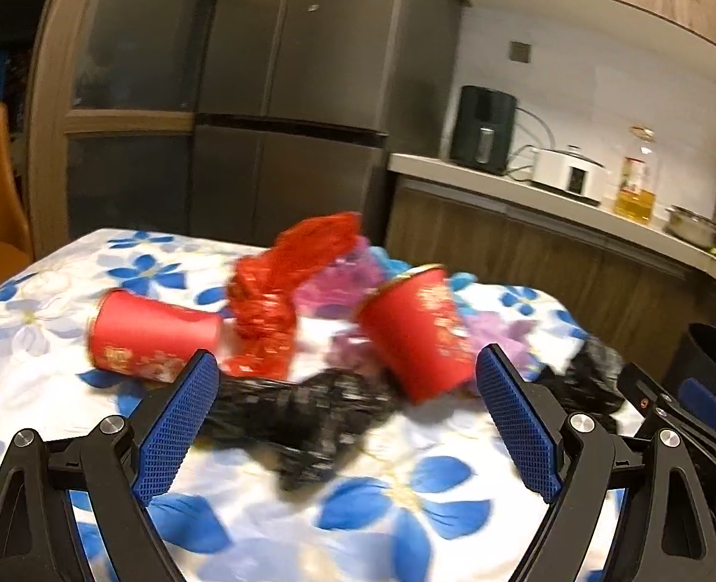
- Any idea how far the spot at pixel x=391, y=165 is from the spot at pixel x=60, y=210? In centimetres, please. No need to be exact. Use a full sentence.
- The distance of the spot at pixel x=391, y=165 from the spot at pixel x=60, y=210 is about 100 centimetres.
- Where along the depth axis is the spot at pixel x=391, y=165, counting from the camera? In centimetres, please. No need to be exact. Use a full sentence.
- The spot at pixel x=391, y=165 is at a depth of 91 centimetres.
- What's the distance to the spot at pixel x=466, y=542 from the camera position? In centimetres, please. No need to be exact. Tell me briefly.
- The spot at pixel x=466, y=542 sits 15 centimetres from the camera.
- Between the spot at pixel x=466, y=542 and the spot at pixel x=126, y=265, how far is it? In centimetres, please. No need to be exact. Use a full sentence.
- distance from the spot at pixel x=126, y=265 to the spot at pixel x=466, y=542 is roughly 42 centimetres
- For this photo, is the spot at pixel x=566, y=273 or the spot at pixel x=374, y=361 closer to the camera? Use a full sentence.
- Of the spot at pixel x=566, y=273 and the spot at pixel x=374, y=361, the camera is closer to the spot at pixel x=374, y=361.
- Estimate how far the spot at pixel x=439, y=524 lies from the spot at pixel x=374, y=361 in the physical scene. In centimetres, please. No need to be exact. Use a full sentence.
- The estimated distance from the spot at pixel x=439, y=524 to the spot at pixel x=374, y=361 is 13 centimetres.
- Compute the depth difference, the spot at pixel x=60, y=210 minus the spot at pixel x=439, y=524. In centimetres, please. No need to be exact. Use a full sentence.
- The range offset of the spot at pixel x=60, y=210 beyond the spot at pixel x=439, y=524 is 59 centimetres.
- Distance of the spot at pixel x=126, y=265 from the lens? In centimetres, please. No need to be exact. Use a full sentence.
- The distance from the camera to the spot at pixel x=126, y=265 is 35 centimetres.
